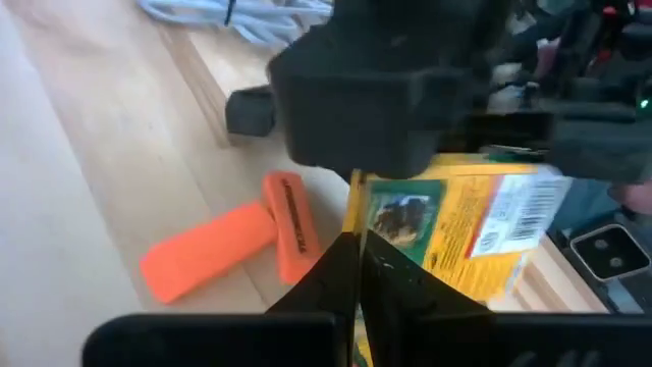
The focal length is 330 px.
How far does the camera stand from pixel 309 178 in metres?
0.21

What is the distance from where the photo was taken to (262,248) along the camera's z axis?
0.539 ft

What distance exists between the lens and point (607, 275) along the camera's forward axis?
286 mm

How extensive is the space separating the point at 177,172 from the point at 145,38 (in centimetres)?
10.0

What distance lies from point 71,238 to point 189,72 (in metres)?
0.12

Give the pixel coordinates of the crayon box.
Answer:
(354, 194)

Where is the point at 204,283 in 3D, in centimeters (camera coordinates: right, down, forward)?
(-5.4, 4.2, 14.3)

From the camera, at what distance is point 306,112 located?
0.09m

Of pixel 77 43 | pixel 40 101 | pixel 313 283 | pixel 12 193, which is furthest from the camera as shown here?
pixel 77 43

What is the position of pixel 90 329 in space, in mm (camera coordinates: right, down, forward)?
(-85, 51, 117)

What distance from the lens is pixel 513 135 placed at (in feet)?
0.41

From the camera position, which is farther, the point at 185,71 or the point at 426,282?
the point at 185,71

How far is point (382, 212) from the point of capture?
11.4cm

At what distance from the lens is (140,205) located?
0.486ft

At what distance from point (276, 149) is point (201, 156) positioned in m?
0.05

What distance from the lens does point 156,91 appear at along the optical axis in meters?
0.18

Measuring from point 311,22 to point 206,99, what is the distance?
0.14 meters

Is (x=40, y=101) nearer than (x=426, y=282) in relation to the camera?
No
